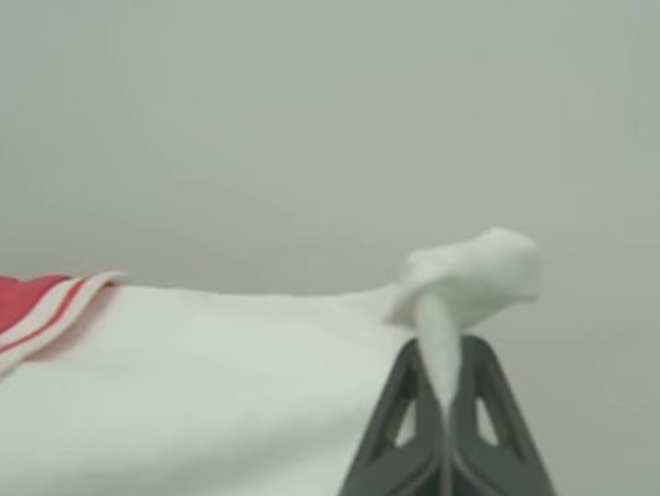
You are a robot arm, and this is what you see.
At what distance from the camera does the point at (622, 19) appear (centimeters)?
44.2 centimeters
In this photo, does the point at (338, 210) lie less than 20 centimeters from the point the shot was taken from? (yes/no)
no
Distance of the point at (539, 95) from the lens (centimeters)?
46.7 centimeters
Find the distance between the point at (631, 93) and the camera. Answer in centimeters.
45.2 centimeters
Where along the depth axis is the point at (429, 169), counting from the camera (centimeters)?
50.2 centimeters
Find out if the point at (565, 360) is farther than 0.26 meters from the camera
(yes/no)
yes
